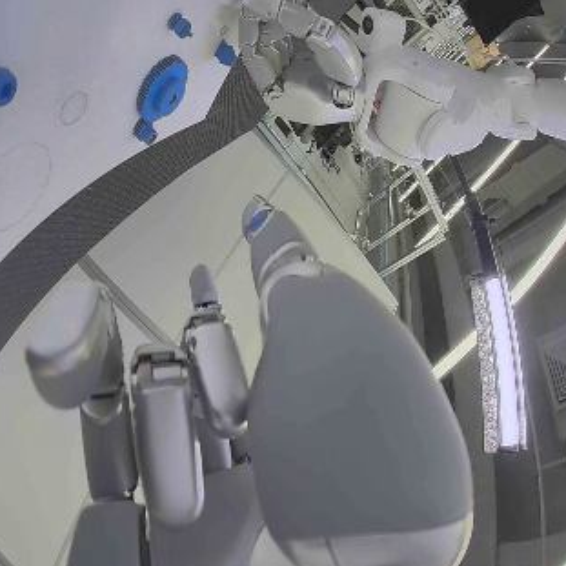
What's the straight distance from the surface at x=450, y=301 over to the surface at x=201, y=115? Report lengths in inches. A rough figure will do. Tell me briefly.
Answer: The surface at x=450, y=301 and the surface at x=201, y=115 are 118 in apart.
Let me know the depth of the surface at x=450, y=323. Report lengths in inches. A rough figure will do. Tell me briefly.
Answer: From the lens, the surface at x=450, y=323 is about 95 in away.
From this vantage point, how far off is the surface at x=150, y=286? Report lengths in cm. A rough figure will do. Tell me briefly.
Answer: The estimated depth of the surface at x=150, y=286 from the camera is 99 cm.
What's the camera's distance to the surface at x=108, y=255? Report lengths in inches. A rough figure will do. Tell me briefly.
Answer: The surface at x=108, y=255 is at a depth of 33 in.
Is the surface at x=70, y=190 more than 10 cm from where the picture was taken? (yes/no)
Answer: Yes.
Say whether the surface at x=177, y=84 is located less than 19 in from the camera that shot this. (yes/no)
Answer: Yes.
